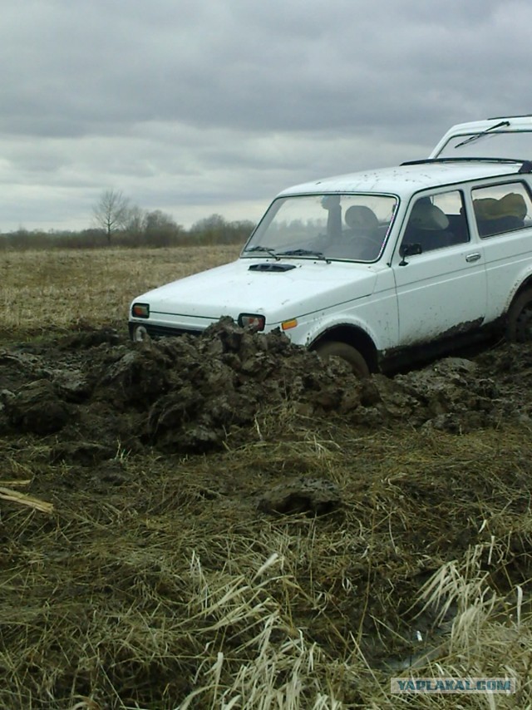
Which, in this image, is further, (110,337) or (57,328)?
(57,328)

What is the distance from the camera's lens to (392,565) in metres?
3.84

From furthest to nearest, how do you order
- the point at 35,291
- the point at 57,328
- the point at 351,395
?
the point at 35,291 > the point at 57,328 > the point at 351,395

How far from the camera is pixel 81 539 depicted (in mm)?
4004

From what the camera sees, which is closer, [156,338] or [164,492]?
[164,492]

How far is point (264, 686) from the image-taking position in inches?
115

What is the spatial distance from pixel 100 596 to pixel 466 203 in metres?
5.75

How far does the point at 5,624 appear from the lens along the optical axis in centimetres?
323

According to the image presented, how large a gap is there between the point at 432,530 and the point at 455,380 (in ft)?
7.73

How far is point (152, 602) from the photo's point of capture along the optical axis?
11.2 feet

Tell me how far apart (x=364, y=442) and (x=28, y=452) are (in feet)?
6.56

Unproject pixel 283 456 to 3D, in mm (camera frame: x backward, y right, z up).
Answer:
(-4906, 98, -581)

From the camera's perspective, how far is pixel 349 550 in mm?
3895

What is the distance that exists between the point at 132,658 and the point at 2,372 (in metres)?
3.76

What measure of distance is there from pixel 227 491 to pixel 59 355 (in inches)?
140

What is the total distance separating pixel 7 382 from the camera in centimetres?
618

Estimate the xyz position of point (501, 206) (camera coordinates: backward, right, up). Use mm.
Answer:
(-8414, 2323, 1463)

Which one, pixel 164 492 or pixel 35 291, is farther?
pixel 35 291

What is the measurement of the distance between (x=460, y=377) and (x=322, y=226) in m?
2.14

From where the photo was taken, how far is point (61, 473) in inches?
184

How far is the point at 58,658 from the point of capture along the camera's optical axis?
3.08m

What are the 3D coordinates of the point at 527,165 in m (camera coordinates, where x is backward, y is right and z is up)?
(-8.78, 2.69, 1.95)

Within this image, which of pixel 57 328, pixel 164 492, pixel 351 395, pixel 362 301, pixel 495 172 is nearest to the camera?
pixel 164 492
